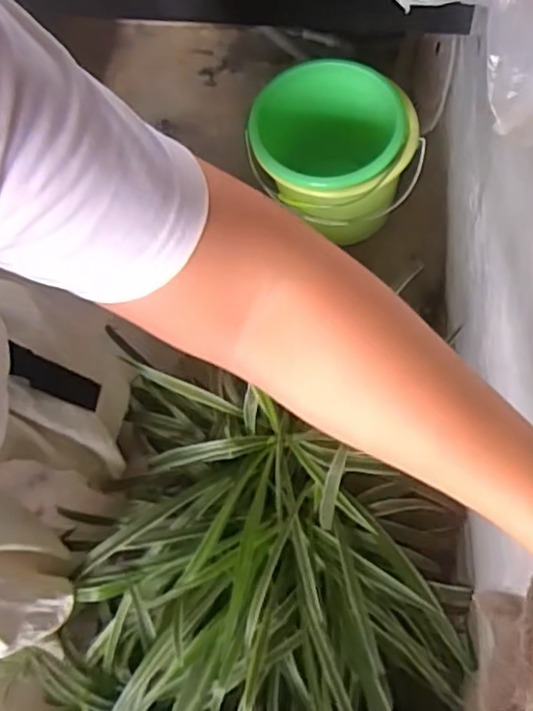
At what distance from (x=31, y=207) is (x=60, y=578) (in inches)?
30.72

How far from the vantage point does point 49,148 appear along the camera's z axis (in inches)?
9.15

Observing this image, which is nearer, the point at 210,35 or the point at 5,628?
the point at 5,628

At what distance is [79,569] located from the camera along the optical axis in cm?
95.8

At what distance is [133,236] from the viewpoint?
26.5 cm

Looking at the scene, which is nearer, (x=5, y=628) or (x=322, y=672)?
(x=5, y=628)

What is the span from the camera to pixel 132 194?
25.9 cm

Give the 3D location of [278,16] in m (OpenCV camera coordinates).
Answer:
(0.017, -0.575, 1.037)

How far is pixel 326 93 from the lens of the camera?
124.6 centimetres

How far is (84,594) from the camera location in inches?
38.22

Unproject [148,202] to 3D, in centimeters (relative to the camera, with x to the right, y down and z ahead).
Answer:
(-4.6, -6.2, 26.3)

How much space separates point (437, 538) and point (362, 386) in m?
0.76

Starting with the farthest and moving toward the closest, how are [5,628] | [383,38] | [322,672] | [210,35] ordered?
[210,35] → [383,38] → [322,672] → [5,628]

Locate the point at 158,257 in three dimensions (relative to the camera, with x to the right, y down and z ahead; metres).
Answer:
(-0.043, -0.042, 0.277)

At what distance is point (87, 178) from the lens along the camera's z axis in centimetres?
24.6

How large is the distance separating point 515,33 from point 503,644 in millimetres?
359

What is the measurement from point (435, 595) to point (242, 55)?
54.53 inches

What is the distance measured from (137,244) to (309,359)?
3.89 inches

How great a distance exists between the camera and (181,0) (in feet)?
3.54

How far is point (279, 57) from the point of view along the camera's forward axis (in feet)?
5.41

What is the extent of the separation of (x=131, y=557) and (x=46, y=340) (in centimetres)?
38.0

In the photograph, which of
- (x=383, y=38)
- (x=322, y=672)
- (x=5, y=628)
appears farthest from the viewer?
(x=383, y=38)
